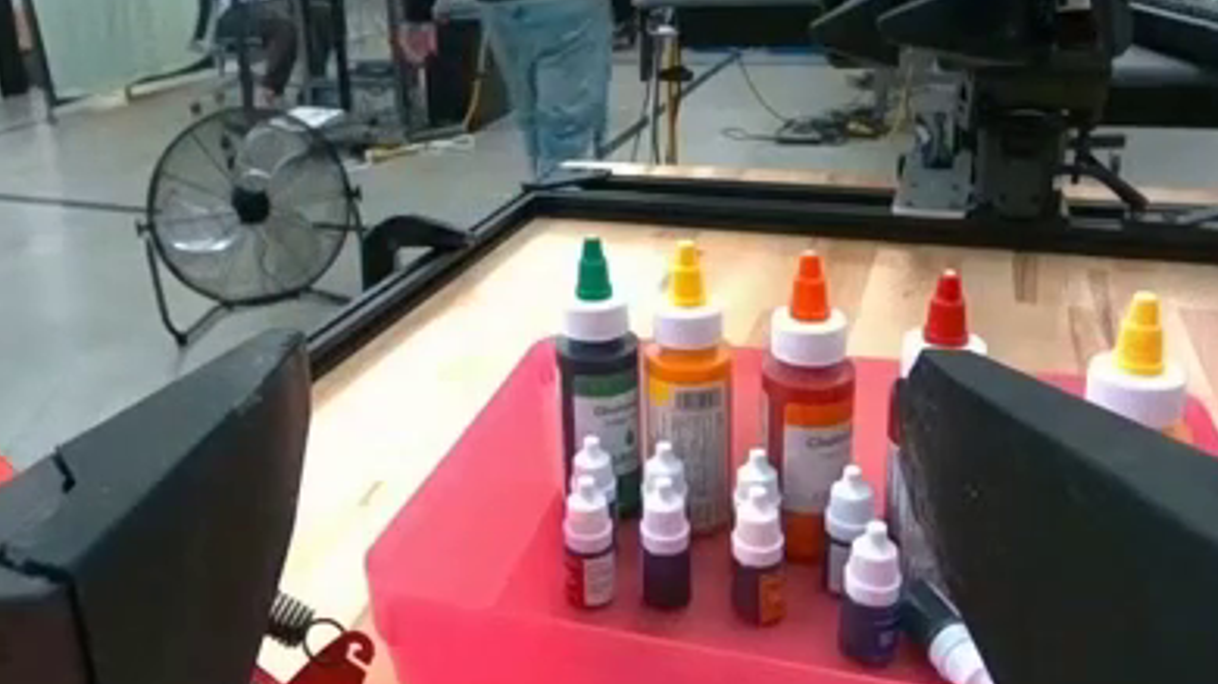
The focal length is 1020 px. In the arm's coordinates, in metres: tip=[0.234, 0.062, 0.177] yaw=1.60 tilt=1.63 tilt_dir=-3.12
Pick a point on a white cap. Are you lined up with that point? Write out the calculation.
White cap: at (876, 557)
Where the gripper would land, going straight down: below the image
Error right in the image ~ 0.103 m
Error up in the image ~ 0.203 m
Image right, in the arm's axes = (cos(yaw), sin(yaw)) = (cos(1.60), sin(1.60)) = (-0.029, 1.000)
Image up, in the arm's axes = (-sin(yaw), cos(yaw)) = (-1.000, -0.029)
Move = error right * image right + error up * image up = 0.103 * (-0.029, 1.000) + 0.203 * (-1.000, -0.029) = (-0.206, 0.097) m
Goal = tip + move = (0.234, 0.062) + (-0.206, 0.097) = (0.028, 0.159) m
Distance to move = sqrt((-0.206)**2 + 0.097**2) = 0.228 m
Lined up (within 0.02 m)? 0.228 >= 0.02, so no
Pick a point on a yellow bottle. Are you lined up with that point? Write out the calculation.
Yellow bottle: at (688, 363)
Where the gripper would land, going straight down: below the image
Error right in the image ~ 0.050 m
Error up in the image ~ 0.288 m
Image right, in the arm's axes = (cos(yaw), sin(yaw)) = (cos(1.60), sin(1.60)) = (-0.029, 1.000)
Image up, in the arm's axes = (-sin(yaw), cos(yaw)) = (-1.000, -0.029)
Move = error right * image right + error up * image up = 0.050 * (-0.029, 1.000) + 0.288 * (-1.000, -0.029) = (-0.289, 0.042) m
Goal = tip + move = (0.234, 0.062) + (-0.289, 0.042) = (-0.055, 0.104) m
Distance to move = sqrt((-0.289)**2 + 0.042**2) = 0.292 m
Lined up (within 0.02 m)? 0.292 >= 0.02, so no
